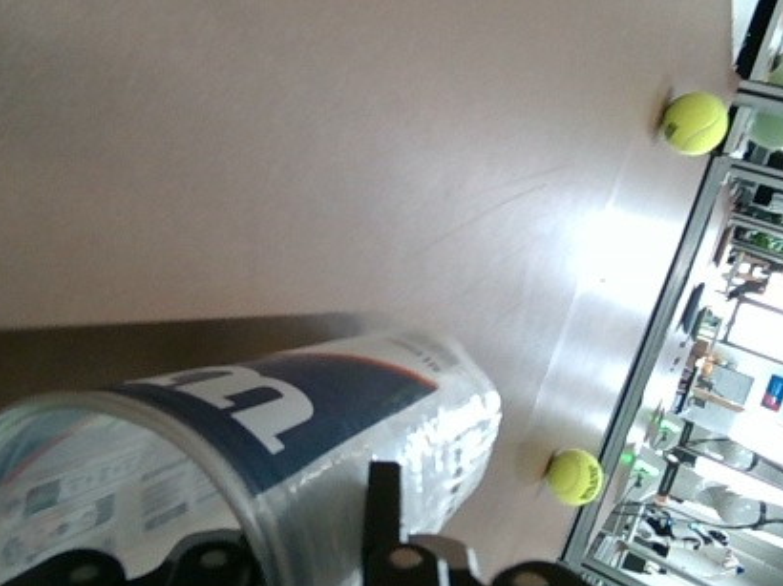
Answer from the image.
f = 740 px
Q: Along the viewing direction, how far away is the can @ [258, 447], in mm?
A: Maybe 133 millimeters.
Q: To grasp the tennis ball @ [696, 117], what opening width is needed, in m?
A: That'd be about 0.065 meters.
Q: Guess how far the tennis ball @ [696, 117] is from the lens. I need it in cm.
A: I'd estimate 76.1 centimeters.
